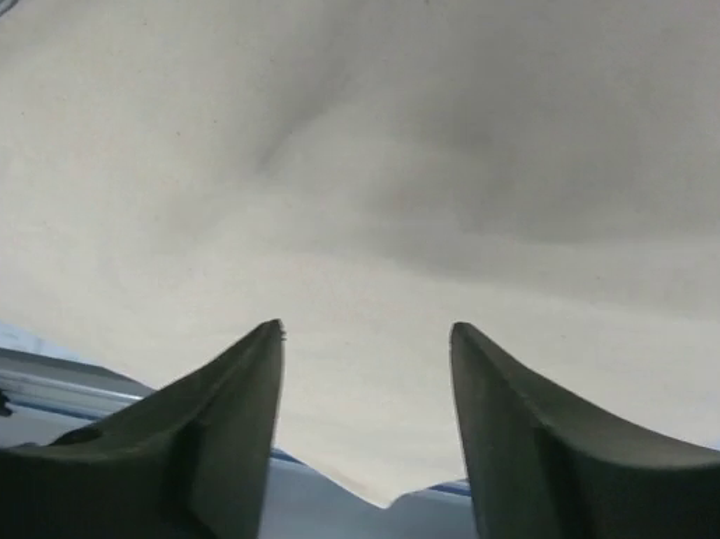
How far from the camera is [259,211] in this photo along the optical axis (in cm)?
18.2

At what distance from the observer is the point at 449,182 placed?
0.154 metres

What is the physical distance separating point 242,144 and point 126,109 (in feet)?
0.111

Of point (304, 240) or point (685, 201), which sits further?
point (304, 240)

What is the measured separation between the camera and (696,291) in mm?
169

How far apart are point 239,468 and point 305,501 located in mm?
437

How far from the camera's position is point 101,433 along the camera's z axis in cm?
7.4

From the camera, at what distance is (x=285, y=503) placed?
0.531 metres

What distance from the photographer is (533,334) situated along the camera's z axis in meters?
0.208

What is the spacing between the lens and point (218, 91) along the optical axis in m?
0.144

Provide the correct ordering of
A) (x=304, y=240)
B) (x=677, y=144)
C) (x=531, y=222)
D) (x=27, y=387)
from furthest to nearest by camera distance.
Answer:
1. (x=27, y=387)
2. (x=304, y=240)
3. (x=531, y=222)
4. (x=677, y=144)

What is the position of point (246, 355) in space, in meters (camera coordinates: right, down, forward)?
(-0.024, 0.018, 0.116)

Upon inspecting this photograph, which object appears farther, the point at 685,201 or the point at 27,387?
the point at 27,387

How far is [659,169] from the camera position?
136 millimetres

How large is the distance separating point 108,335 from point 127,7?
20.8 centimetres

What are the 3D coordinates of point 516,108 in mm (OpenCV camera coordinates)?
(37, -39, 130)

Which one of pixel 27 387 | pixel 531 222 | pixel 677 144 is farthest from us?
pixel 27 387

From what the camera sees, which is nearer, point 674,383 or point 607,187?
point 607,187

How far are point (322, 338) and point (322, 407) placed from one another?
0.281ft

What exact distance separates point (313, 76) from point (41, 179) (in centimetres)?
11.5

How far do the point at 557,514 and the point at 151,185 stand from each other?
6.20 inches

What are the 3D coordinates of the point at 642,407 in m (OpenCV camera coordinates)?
(0.124, 0.060, 0.238)

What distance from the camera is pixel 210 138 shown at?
0.159 meters
